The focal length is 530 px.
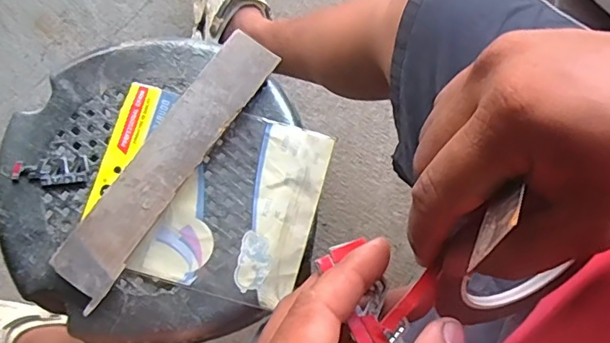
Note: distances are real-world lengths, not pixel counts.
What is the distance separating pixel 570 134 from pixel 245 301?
1.233 feet

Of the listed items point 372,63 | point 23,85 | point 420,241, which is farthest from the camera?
point 23,85

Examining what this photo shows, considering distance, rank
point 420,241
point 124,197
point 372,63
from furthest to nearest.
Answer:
point 372,63 > point 124,197 > point 420,241

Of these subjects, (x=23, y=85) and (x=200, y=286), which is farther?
(x=23, y=85)

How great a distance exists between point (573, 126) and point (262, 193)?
364mm

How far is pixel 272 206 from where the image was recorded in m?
0.520

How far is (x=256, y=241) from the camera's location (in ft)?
1.687

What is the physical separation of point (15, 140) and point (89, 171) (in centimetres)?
8.3

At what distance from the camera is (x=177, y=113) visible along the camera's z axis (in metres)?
0.517

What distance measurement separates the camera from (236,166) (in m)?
0.533

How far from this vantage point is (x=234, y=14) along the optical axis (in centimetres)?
87.6

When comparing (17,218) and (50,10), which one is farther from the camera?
(50,10)

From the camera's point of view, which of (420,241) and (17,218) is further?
(17,218)

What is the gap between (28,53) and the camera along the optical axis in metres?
0.995

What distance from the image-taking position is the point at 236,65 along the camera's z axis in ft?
1.735

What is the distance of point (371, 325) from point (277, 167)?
12.04 inches

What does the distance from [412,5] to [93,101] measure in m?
0.335

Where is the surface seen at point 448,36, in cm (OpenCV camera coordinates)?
(13.2, -12.4, 48.4)

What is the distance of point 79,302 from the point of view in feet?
1.593

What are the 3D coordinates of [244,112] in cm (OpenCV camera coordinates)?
(-6.2, -6.1, 53.9)

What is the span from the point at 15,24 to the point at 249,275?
0.799 m

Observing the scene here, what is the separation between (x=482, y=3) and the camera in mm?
487

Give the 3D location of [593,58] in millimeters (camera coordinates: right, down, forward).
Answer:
(109, -43, 199)
